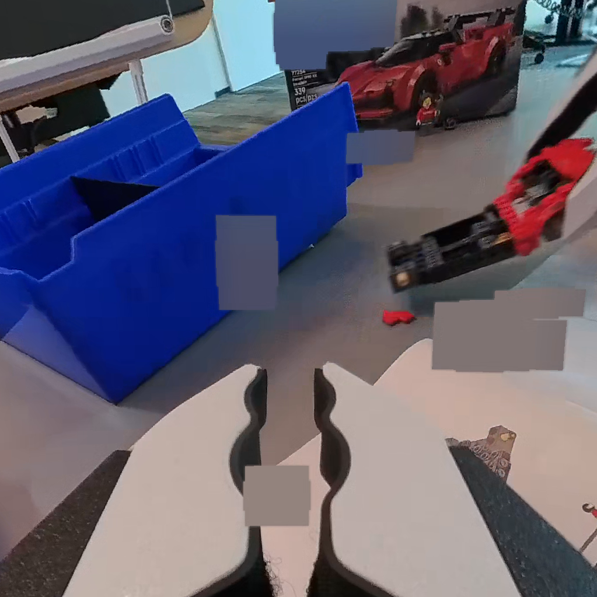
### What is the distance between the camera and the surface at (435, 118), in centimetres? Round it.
about 61 centimetres

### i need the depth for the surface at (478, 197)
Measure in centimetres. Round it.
about 45 centimetres

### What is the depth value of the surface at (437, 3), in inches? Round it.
about 23 inches

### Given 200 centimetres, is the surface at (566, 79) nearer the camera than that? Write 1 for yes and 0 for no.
1

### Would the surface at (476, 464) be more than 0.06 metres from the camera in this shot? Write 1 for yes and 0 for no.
1

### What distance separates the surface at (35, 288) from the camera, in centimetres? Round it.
about 23 centimetres

